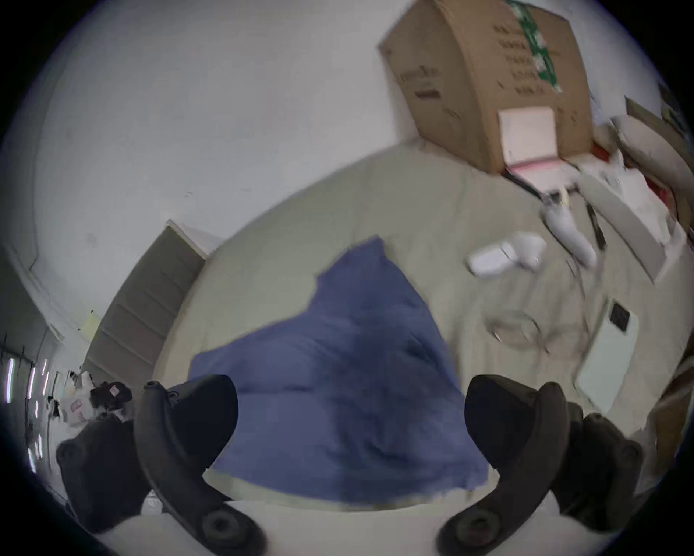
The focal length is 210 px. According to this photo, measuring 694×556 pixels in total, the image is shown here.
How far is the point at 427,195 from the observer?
0.48 meters

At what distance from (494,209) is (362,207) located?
0.35 metres

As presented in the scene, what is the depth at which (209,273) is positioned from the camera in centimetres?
94.4

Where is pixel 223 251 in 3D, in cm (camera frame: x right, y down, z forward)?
(-70.5, -15.5, 105.6)

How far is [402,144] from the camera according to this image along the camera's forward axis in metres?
0.83

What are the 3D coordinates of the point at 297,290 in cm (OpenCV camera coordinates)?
(-11.3, 2.8, 46.8)

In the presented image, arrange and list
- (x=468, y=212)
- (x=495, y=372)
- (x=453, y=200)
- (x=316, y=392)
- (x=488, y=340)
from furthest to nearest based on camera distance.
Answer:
(x=453, y=200) → (x=468, y=212) → (x=316, y=392) → (x=488, y=340) → (x=495, y=372)

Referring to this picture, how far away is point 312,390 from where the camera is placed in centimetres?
27.4

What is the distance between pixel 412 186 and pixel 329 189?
0.39m

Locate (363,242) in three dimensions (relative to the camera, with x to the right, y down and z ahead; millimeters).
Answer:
(35, -77, 450)

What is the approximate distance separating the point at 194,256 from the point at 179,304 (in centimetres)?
37.5

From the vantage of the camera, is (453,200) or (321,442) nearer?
(321,442)

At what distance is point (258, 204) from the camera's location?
106.0 centimetres

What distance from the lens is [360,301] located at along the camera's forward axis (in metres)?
0.35

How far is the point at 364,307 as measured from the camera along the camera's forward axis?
1.098 feet

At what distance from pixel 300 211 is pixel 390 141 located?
57.6 centimetres

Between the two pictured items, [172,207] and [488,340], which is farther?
[172,207]

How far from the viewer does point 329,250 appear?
0.51 meters

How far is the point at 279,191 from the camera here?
1022 millimetres

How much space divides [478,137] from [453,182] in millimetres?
151

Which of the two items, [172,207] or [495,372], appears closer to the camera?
[495,372]

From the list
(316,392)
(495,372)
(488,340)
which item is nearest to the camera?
(495,372)

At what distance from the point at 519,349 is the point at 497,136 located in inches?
19.25
